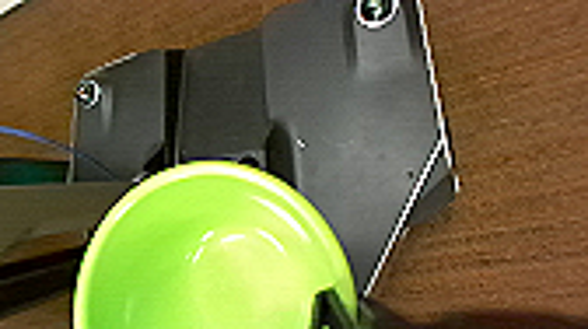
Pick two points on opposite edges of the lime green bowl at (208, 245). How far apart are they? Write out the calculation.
True size: about 11.3 cm
Opposite edges: (89, 245), (341, 245)
Size in the image = 341 - 89 = 252 px
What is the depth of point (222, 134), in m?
0.528
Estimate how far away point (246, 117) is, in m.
0.516
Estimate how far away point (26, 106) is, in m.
0.939
